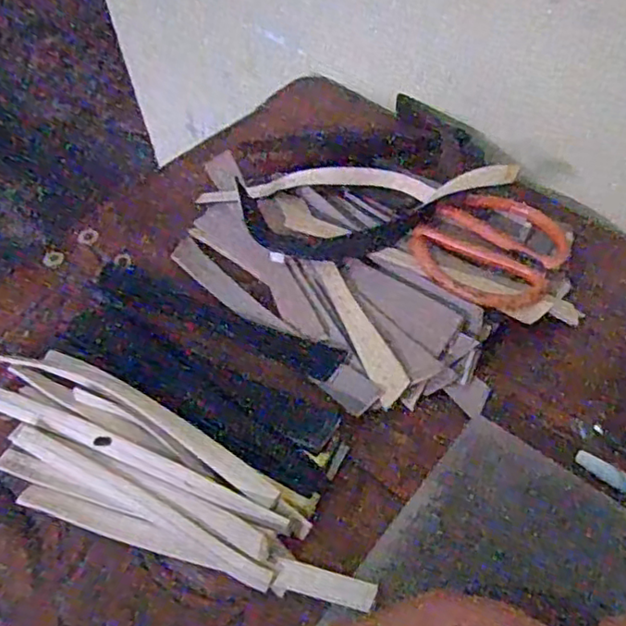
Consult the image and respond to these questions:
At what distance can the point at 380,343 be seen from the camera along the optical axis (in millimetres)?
388

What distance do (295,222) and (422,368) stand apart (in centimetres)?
13.8

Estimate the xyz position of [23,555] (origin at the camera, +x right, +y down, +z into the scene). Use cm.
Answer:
(-14.5, 12.3, 33.9)

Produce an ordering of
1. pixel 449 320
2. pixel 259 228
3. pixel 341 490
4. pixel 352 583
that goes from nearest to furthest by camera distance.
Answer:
pixel 352 583
pixel 341 490
pixel 449 320
pixel 259 228

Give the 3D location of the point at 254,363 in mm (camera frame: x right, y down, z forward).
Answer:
(-35, 31, 395)

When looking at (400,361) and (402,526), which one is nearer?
(402,526)

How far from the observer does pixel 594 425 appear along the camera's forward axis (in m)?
0.370

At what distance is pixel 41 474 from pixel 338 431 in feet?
0.530

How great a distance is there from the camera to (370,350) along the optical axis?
387mm

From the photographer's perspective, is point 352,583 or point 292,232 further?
point 292,232

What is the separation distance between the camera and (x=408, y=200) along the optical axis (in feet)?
1.434

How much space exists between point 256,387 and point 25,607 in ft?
0.513

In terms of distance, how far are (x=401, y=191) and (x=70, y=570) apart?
0.304 metres

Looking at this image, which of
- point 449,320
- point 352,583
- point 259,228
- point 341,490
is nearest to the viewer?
point 352,583

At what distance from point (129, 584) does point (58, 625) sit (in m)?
0.035

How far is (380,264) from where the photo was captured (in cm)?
41.4

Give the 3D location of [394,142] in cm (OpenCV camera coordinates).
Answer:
(6.8, -14.0, 51.5)

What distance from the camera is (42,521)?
348mm

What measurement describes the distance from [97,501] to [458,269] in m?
0.255

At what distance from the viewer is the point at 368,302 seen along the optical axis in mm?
403

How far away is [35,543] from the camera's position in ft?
1.128

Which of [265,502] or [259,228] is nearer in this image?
[265,502]

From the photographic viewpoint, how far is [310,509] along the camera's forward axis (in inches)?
13.31
